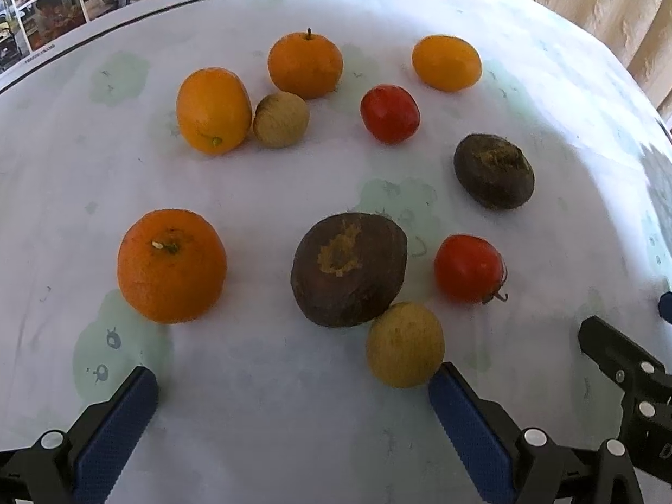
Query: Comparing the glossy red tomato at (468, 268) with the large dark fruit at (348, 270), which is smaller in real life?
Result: glossy red tomato
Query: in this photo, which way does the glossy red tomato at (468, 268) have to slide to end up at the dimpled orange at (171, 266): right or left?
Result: left
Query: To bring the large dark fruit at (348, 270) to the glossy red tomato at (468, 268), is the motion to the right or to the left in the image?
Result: right
